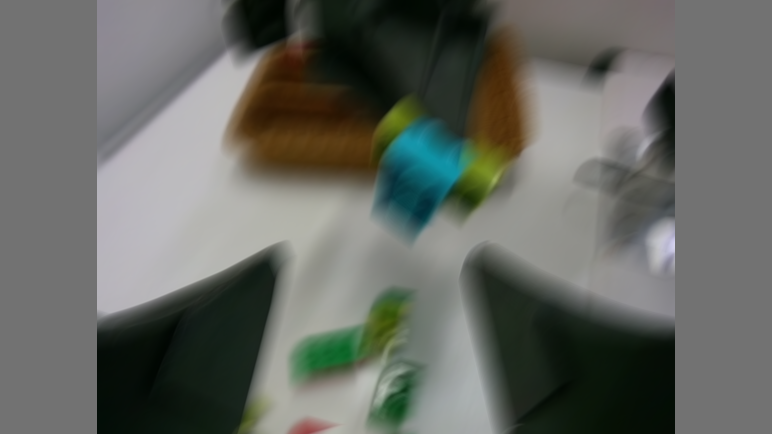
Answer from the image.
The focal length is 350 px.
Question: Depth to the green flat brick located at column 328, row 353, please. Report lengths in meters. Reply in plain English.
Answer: In camera coordinates, the green flat brick located at column 328, row 353 has a depth of 0.338 m.

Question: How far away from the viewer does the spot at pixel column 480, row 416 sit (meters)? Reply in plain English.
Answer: Along the camera's viewing axis, the spot at pixel column 480, row 416 is 0.327 m out.

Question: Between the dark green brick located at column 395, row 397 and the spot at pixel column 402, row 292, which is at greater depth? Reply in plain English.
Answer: For the dark green brick located at column 395, row 397 versus the spot at pixel column 402, row 292, the deeper object is the spot at pixel column 402, row 292.

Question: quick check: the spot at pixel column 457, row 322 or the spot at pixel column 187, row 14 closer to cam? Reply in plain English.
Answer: Of the spot at pixel column 457, row 322 and the spot at pixel column 187, row 14, nearest the camera position is the spot at pixel column 457, row 322.

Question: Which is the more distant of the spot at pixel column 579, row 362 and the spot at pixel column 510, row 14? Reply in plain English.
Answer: Out of the spot at pixel column 579, row 362 and the spot at pixel column 510, row 14, the one further from the camera is the spot at pixel column 510, row 14.

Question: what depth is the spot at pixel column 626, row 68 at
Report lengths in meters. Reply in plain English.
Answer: The spot at pixel column 626, row 68 sits 0.600 m from the camera.

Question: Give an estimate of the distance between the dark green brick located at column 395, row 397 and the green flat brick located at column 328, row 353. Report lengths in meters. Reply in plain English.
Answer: A straight line from the dark green brick located at column 395, row 397 to the green flat brick located at column 328, row 353 would be 0.074 m long.

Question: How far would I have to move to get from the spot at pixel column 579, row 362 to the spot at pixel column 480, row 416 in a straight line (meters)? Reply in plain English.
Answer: In the real scene, the spot at pixel column 579, row 362 and the spot at pixel column 480, row 416 are separated by 0.309 m, point to point.

